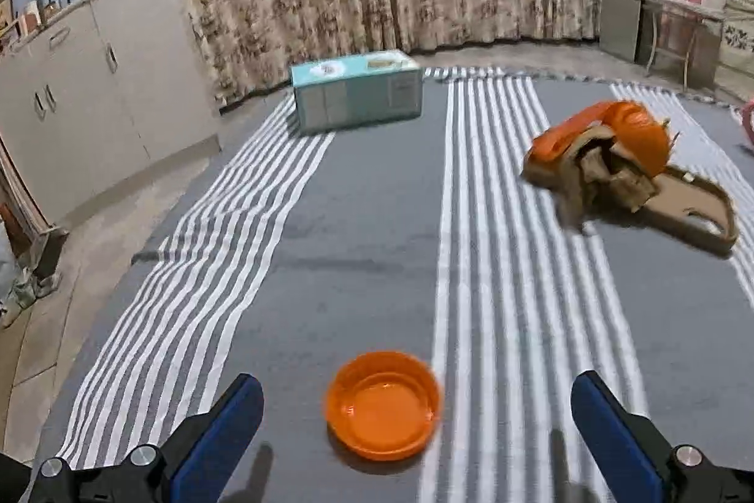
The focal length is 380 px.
> Measure the width of the orange plastic lid from the image. Answer in a sentence.
Side to side, the width of the orange plastic lid is about 4.0 cm.
> Looking at this photo, what's the depth of the orange plastic lid? Answer in a sentence.
The distance from the camera to the orange plastic lid is 13.0 cm.
> Which one is more distant from the lens: the grey striped cloth or the teal tissue box? Answer in a sentence.
Of the pair the grey striped cloth and the teal tissue box, the one farther out is the teal tissue box.
> Tell me how far it is between the teal tissue box at pixel column 357, row 91 and the orange plastic lid at pixel column 382, row 404. Answer in a sentence.
The orange plastic lid lies at a distance from the teal tissue box of about 24.8 cm.
